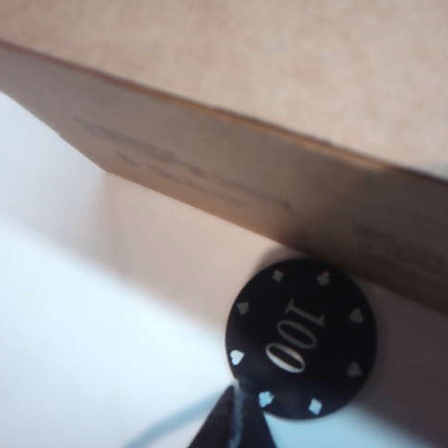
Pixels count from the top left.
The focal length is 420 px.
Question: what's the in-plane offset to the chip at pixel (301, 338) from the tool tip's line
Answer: Right: 1.4 centimetres and up: 0.5 centimetres

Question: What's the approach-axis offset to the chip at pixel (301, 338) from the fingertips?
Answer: 1.0 centimetres

